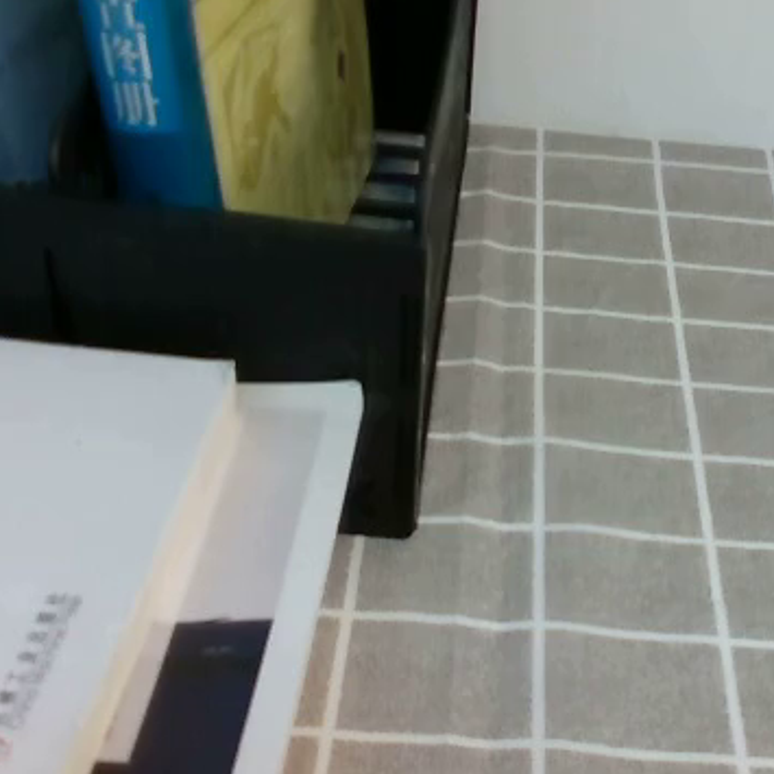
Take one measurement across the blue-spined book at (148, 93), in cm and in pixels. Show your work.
Real size ≈ 2.3 cm
Edge pixels: (101, 100), (201, 86)
Apparent size = sqrt((201 - 101)^2 + (100 - 86)^2) = 101 px
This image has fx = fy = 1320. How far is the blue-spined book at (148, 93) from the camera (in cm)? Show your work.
Distance from the camera = focal length * real size / apparent size = 1320 * 2.3 / 101 = 30.1 cm
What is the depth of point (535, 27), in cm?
53.1
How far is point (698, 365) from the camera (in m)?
0.441
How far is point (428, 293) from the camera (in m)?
0.317
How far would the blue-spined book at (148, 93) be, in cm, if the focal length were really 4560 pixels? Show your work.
Distance from the camera = focal length * real size / apparent size = 4560 * 2.3 / 101 = 103.8 cm
